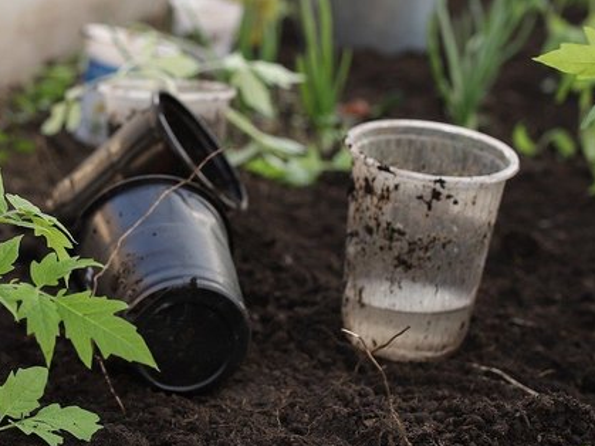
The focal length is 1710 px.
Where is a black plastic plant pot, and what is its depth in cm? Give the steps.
Location: (169, 279)
Endpoints: (129, 179), (215, 384)
Apparent size = sqrt((215 - 129)**2 + (384 - 179)**2) = 222 px
True size ~ 11.4 cm
Distance = focal length * true size / apparent size = 1710 * 11.4 / 222 = 87.8 cm
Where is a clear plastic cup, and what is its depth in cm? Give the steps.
Location: (419, 233)
Endpoints: (396, 358), (436, 122)
Apparent size = sqrt((436 - 396)**2 + (358 - 122)**2) = 239 px
True size ~ 12.9 cm
Distance = focal length * true size / apparent size = 1710 * 12.9 / 239 = 92.3 cm
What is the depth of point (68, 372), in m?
0.894
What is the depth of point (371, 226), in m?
0.927
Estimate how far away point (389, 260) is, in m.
0.924
